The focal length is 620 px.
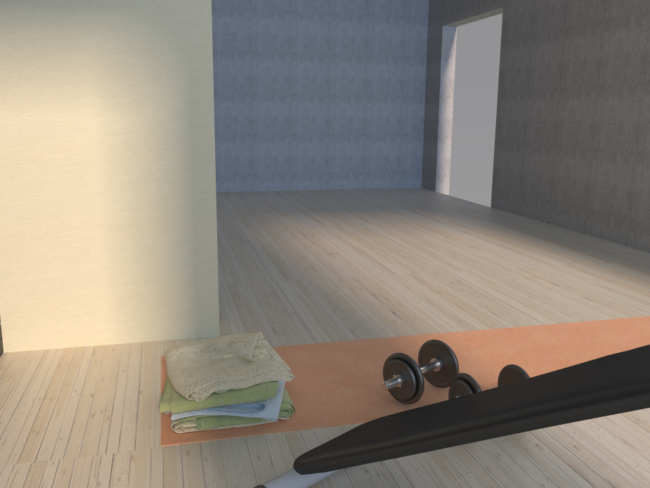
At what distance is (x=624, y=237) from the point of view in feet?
15.8

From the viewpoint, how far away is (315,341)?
272 cm

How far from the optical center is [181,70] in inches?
98.7

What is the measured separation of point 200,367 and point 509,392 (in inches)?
42.5

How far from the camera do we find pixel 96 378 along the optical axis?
2.31 metres

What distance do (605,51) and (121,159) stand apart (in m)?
4.04

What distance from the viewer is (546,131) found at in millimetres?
5712

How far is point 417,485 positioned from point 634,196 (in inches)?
149

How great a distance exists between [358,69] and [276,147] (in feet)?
4.77

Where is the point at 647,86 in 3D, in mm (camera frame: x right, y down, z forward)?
(2328, -1134, 4508)

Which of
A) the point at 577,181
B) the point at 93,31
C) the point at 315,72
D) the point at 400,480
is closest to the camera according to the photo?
the point at 400,480

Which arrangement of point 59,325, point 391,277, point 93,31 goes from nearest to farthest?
point 93,31 < point 59,325 < point 391,277

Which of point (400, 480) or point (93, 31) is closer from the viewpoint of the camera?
point (400, 480)

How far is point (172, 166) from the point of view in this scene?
257cm

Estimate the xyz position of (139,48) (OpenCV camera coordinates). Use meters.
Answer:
(-0.73, -0.77, 2.45)

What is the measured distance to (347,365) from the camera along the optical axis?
8.07 feet

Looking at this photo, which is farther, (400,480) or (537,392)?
(400,480)

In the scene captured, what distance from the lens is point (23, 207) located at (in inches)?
96.9

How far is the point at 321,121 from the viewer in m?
8.01

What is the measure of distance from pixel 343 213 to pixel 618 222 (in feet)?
8.22

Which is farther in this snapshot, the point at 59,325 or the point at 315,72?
the point at 315,72

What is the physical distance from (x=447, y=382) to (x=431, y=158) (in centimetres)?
627

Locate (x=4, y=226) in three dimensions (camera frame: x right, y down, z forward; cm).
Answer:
(-127, -7, 246)
